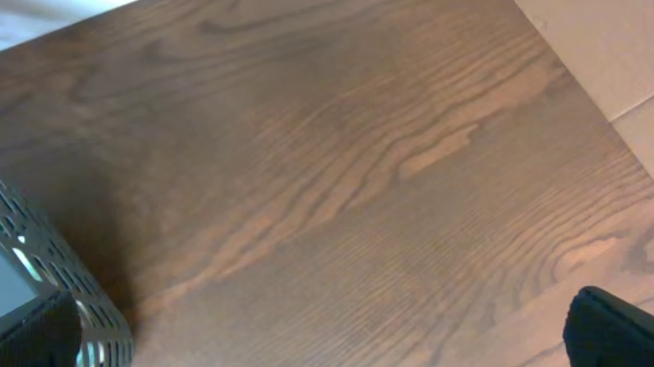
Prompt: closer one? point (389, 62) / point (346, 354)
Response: point (346, 354)

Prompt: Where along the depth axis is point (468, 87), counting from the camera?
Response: 21.2 inches

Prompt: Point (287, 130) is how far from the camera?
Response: 19.8 inches

